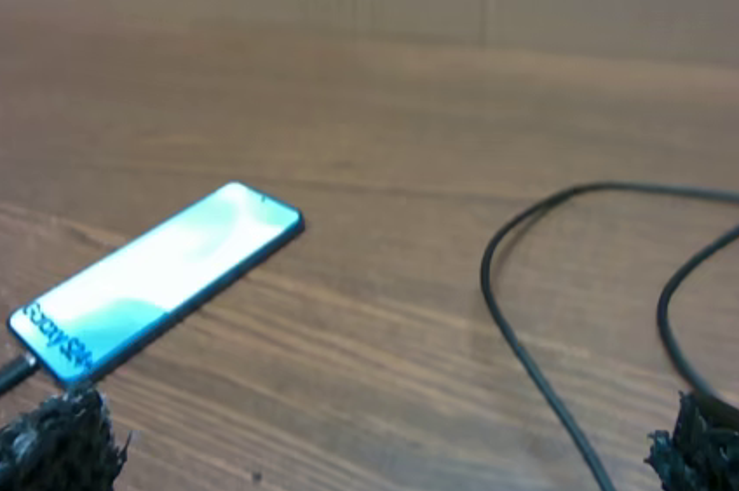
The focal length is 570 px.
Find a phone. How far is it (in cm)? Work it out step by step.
Pixel: (114, 307)
Edge pixels: (37, 356), (288, 205)
Apparent size = √((288 − 37)² + (356 − 205)²) = 293 px
Real size ≈ 15.7 cm
Distance from the camera = focal length × real size / apparent size = 570 × 15.7 / 293 = 30.5 cm
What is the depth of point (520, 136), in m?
0.439
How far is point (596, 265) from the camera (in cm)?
32.0
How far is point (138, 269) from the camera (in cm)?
32.8
